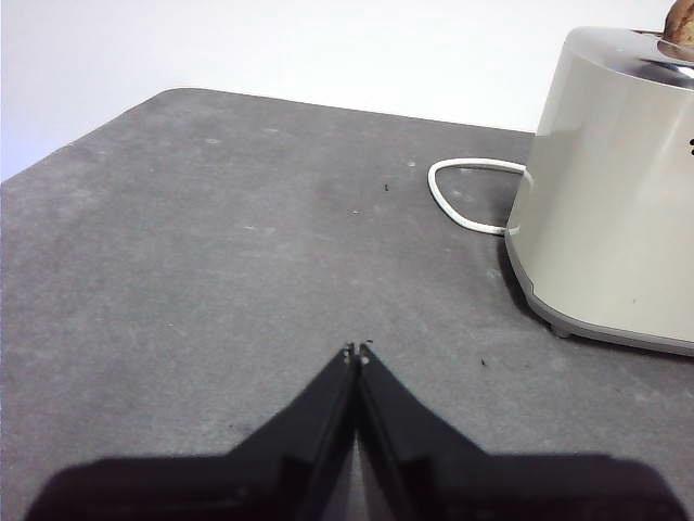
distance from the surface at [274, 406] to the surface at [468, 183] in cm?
about 38.1 cm
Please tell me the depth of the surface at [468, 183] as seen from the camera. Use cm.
about 56.3 cm
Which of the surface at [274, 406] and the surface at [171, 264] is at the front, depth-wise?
the surface at [274, 406]
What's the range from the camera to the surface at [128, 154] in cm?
about 53.0 cm
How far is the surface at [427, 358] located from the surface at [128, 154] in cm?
about 40.2 cm
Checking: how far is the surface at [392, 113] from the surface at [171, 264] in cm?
about 50.7 cm
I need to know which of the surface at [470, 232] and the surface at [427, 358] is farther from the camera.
the surface at [470, 232]
